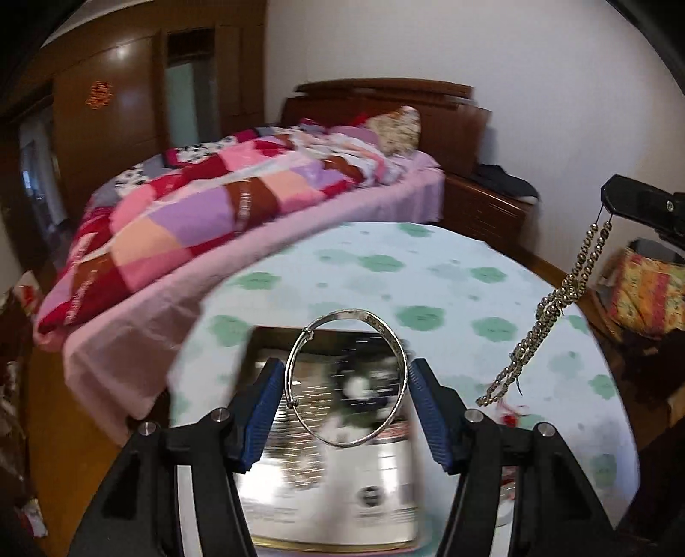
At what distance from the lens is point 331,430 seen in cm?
21.6

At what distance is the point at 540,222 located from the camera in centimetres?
133.5

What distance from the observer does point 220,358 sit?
0.263 metres

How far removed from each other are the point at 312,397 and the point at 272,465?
7.7cm

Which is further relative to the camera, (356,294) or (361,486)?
(356,294)

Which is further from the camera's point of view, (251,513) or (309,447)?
(309,447)

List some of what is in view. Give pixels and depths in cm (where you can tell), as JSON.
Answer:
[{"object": "shiny metal tin", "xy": [329, 488], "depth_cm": 17.2}, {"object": "wooden headboard", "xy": [385, 102], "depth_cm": 150.1}, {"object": "tabletop", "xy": [471, 300], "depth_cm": 35.3}, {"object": "thin silver bangle", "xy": [346, 378]}, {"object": "patchwork quilt", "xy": [206, 214], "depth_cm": 68.3}]

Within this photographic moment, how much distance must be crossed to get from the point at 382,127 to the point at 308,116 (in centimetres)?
99.8

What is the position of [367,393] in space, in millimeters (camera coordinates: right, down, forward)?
(22, 97, 247)

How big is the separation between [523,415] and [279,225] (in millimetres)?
828

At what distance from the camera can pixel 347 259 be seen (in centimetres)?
41.5

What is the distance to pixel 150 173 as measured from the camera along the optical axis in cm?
118.1

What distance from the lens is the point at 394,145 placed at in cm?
136.1

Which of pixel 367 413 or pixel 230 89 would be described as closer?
pixel 367 413

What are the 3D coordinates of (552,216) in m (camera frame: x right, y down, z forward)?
(1.333, -0.510, 1.252)

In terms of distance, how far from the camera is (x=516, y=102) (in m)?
1.024

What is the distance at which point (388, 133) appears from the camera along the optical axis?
1.395m

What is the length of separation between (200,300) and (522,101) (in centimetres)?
194.1
